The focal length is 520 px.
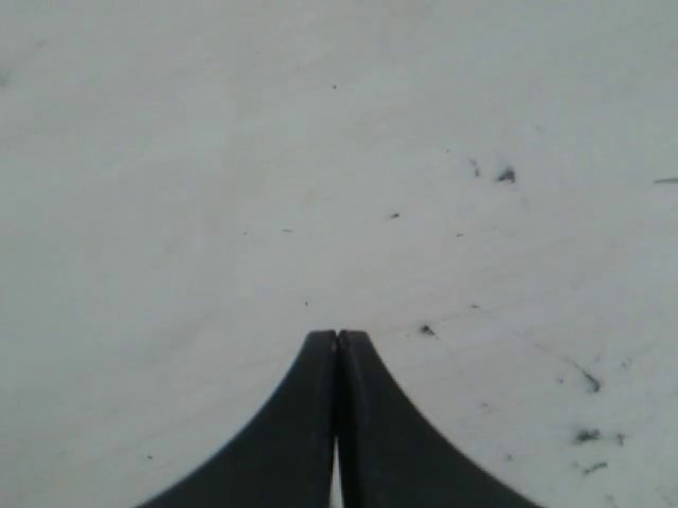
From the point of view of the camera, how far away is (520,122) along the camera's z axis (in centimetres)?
22.7

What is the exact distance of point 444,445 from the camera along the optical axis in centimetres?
7.3

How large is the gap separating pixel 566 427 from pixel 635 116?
0.134 meters

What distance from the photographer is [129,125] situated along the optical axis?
229 millimetres

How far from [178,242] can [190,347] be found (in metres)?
0.044

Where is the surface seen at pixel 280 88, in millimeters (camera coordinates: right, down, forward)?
(-25, -63, 230)

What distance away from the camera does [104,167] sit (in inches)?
8.91

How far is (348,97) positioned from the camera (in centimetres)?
22.9

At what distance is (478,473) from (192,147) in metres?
0.192

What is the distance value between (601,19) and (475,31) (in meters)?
0.056

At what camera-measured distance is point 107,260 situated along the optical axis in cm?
22.0

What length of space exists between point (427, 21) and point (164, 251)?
0.153 m

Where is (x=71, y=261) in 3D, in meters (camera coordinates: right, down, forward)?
(-0.111, 0.013, 0.221)

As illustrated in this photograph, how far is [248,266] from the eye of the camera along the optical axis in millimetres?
220

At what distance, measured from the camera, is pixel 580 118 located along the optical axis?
0.227 meters

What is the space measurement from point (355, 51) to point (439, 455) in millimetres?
196

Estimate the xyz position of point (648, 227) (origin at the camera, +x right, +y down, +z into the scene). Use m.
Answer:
(0.130, -0.001, 0.220)

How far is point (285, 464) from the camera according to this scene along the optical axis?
0.067 metres
